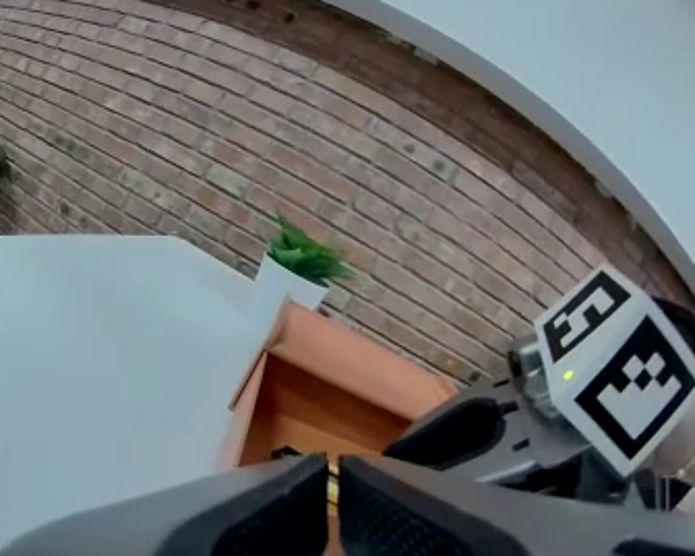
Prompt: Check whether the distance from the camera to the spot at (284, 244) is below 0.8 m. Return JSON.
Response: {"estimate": true}

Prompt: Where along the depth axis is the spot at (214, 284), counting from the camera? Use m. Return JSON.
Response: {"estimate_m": 0.506}

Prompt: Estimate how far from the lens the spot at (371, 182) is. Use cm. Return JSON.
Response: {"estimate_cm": 75.9}

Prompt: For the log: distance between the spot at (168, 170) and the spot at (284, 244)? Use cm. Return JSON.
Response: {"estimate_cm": 56.2}

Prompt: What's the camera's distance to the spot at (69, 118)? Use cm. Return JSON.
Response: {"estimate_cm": 71.4}

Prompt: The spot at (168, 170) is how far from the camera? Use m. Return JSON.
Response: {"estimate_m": 0.743}

